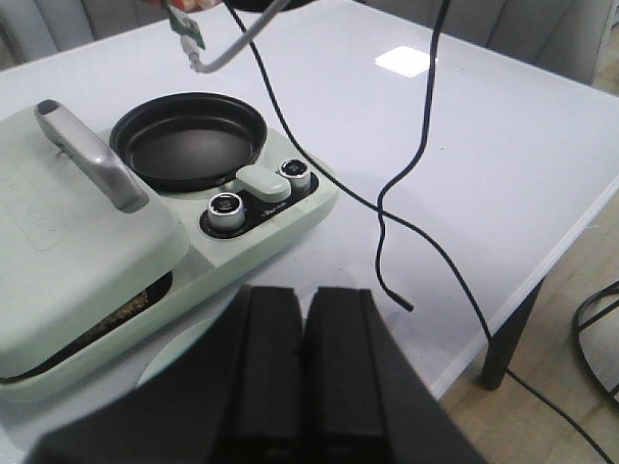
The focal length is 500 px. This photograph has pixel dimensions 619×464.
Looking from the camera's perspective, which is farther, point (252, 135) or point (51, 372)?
point (252, 135)

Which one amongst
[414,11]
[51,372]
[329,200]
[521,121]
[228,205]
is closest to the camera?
[51,372]

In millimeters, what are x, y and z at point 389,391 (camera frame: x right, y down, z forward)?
(13, 25, 80)

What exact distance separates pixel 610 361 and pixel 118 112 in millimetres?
1334

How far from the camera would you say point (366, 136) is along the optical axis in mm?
678

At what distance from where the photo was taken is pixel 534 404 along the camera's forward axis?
1.27 metres

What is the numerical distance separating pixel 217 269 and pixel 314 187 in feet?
0.45

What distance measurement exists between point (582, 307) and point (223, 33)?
1.21m

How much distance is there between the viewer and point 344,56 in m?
0.85

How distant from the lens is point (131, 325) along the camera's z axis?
1.289 feet

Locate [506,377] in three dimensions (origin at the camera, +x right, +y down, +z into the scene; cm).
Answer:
(50.4, 37.2, 131.6)

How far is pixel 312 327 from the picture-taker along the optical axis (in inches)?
3.96

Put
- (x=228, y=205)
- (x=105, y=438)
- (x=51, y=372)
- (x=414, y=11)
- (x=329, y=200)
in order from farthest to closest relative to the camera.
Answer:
(x=414, y=11) → (x=329, y=200) → (x=228, y=205) → (x=51, y=372) → (x=105, y=438)

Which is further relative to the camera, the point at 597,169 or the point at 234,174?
the point at 597,169

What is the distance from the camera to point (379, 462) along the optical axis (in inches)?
2.85

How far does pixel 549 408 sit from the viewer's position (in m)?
1.26

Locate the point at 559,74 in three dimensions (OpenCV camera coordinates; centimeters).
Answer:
(43.7, -27.6, 87.4)

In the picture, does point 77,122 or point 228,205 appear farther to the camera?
point 228,205

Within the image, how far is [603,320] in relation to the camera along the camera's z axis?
143.5 centimetres

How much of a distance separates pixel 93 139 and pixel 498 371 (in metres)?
1.14

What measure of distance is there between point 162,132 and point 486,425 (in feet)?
3.44

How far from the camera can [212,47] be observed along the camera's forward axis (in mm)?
870

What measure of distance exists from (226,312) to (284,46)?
0.85 metres
